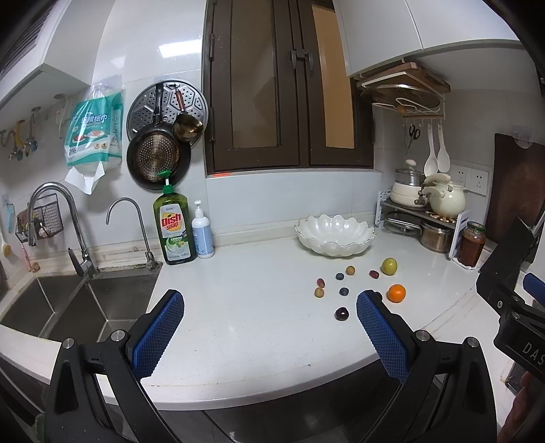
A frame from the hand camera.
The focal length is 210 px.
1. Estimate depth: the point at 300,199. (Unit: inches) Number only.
31.4
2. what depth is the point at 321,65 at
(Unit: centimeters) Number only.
69.1
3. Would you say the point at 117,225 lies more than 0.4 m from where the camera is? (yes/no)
Yes.
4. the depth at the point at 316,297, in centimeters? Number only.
46.8
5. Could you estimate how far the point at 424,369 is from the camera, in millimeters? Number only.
46
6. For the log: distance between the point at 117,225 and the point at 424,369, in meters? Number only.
0.863
